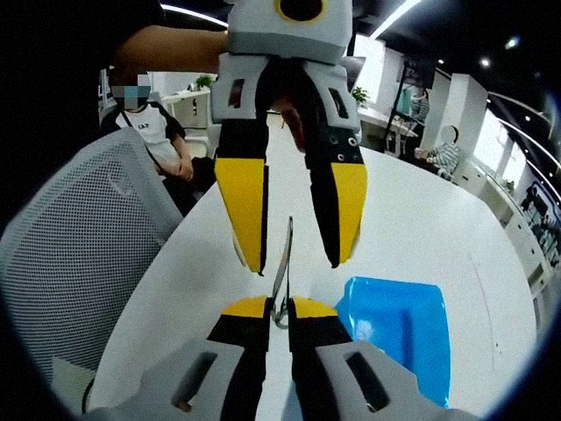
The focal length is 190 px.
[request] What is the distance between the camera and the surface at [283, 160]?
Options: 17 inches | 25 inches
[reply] 17 inches
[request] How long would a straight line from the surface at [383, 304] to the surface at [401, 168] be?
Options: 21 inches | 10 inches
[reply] 21 inches
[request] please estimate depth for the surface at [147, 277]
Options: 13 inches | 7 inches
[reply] 7 inches
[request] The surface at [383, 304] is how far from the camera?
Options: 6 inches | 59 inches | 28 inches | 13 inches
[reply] 6 inches
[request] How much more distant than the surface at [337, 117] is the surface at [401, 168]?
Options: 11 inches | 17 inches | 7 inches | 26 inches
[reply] 17 inches
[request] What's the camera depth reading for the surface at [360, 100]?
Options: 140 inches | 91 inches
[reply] 91 inches
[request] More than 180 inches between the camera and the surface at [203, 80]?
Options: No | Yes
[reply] No
